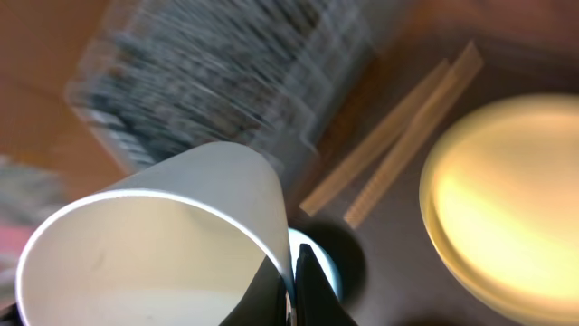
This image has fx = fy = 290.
- depth reading for the white paper cup at 154,244: 14 cm
- the point at 271,21 distance to camera: 48 cm
- the white paper cup at 154,244 to the point at 368,214 dist: 26 cm
- viewer distance to the yellow plate at 507,199: 28 cm
